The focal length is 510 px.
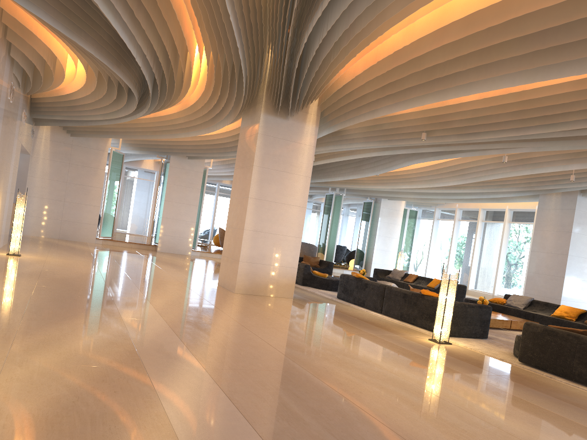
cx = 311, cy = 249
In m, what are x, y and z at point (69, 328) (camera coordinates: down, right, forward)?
(0.80, -2.43, 5.11)

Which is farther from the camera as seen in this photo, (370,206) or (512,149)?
(370,206)

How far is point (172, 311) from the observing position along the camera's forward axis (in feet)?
22.6

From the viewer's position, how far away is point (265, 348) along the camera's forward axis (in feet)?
18.1

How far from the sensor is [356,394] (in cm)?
431

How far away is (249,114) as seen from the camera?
10475 mm

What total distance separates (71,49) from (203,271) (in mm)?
6169

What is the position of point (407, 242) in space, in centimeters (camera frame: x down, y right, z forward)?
(-34, 450, 2379)

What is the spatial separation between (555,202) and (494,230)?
5479 millimetres

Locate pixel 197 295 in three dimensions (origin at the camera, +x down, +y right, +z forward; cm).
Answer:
(80, -196, 875)

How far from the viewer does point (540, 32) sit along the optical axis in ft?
18.2

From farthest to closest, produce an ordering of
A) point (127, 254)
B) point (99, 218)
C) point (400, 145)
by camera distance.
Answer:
point (99, 218), point (127, 254), point (400, 145)

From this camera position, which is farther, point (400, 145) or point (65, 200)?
point (65, 200)

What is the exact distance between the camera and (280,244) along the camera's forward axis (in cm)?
1018

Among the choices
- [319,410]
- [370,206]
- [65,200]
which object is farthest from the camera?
[370,206]

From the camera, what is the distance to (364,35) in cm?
637

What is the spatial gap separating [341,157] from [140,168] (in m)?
14.7

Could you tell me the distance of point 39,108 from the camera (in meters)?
14.0

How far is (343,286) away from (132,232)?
17.1m

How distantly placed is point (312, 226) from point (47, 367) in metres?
26.0

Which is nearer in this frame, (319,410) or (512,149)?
(319,410)

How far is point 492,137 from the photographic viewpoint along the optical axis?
8.98 metres

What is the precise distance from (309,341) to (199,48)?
204 inches
